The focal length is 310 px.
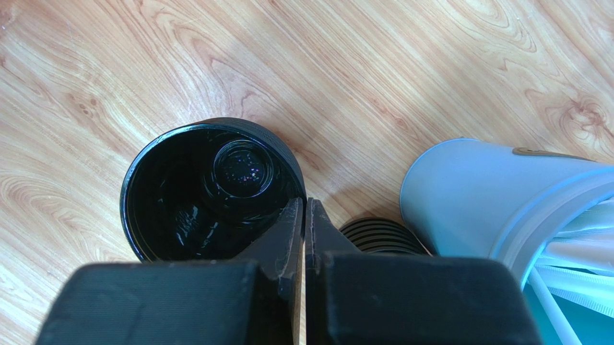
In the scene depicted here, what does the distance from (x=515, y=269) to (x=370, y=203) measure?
15.2 centimetres

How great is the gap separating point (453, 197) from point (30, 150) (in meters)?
0.35

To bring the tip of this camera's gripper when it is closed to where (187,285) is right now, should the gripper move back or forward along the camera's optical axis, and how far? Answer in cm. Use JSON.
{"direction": "back", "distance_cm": 11.7}

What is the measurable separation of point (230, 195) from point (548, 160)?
0.647ft

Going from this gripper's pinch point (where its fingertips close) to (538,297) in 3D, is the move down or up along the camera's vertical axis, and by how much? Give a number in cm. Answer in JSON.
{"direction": "down", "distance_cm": 4.7}

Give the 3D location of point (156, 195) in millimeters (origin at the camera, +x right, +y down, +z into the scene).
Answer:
(-79, 13, 166)

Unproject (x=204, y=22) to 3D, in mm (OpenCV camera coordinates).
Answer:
(-80, -122, 251)

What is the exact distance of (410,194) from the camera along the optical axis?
0.852ft

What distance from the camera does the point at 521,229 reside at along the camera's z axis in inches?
5.41

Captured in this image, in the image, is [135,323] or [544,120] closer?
[135,323]

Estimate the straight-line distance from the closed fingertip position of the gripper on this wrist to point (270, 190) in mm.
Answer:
84

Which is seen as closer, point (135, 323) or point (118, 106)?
point (135, 323)

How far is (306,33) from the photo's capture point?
253 mm

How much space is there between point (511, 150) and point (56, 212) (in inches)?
14.88

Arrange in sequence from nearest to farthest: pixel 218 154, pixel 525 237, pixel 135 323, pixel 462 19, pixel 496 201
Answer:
pixel 135 323 < pixel 525 237 < pixel 496 201 < pixel 218 154 < pixel 462 19

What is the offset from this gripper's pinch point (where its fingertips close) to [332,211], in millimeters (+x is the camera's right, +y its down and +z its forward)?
(27, 19, 133)

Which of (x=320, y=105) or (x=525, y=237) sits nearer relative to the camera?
(x=525, y=237)

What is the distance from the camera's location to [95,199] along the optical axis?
0.28m

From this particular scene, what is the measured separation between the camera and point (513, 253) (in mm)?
136

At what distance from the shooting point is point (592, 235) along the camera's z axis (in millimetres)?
124

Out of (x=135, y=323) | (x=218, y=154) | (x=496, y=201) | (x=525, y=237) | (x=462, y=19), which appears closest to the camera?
(x=135, y=323)

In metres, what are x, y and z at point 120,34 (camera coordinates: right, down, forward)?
(-0.151, -0.113, 0.253)

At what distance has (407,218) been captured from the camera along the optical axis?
264 mm

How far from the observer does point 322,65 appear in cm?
25.8

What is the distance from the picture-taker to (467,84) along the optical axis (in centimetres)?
26.0

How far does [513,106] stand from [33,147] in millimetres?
421

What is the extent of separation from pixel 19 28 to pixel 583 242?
1.295 feet
